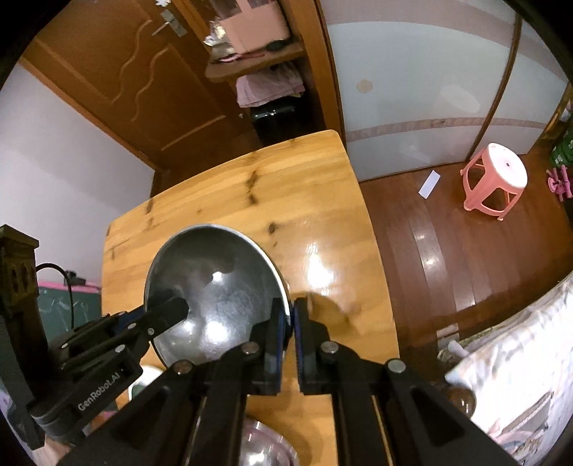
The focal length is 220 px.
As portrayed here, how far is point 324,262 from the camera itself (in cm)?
29.6

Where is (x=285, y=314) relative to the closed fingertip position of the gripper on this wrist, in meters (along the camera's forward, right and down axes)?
(-0.020, -0.002, -0.002)

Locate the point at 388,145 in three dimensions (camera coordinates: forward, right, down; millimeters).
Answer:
(772, 422, -421)

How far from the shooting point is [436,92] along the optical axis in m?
0.48

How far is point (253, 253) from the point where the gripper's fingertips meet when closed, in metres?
0.04

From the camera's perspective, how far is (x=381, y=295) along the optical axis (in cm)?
26.3

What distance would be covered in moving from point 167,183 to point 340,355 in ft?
5.70

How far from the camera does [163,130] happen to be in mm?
1132

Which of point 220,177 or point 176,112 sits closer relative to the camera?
point 220,177

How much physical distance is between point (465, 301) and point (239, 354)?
3.578ft

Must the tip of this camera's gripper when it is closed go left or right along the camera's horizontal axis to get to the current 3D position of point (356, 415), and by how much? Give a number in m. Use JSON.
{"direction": "right", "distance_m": 0.019}

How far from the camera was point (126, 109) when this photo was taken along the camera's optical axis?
0.86m

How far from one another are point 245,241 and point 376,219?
959 millimetres

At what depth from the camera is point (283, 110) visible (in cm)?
78.1

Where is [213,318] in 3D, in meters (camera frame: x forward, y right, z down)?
(0.148, -0.054, 0.052)

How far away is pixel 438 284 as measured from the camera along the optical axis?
0.80 m

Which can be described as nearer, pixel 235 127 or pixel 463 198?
pixel 463 198

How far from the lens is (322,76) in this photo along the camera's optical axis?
444 millimetres

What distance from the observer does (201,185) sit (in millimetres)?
406

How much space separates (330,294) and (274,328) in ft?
0.66

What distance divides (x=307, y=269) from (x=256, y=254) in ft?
0.61

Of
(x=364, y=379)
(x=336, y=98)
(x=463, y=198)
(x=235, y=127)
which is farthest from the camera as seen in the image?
(x=235, y=127)

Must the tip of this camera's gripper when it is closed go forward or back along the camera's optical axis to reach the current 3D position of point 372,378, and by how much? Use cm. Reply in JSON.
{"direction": "back", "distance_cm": 6.2}

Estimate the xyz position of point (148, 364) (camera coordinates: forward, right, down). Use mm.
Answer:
(336, -284, 240)

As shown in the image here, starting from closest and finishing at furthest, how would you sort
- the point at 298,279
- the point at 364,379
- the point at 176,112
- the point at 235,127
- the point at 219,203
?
the point at 364,379
the point at 298,279
the point at 219,203
the point at 176,112
the point at 235,127

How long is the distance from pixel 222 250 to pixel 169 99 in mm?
1343

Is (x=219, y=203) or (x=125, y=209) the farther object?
(x=125, y=209)
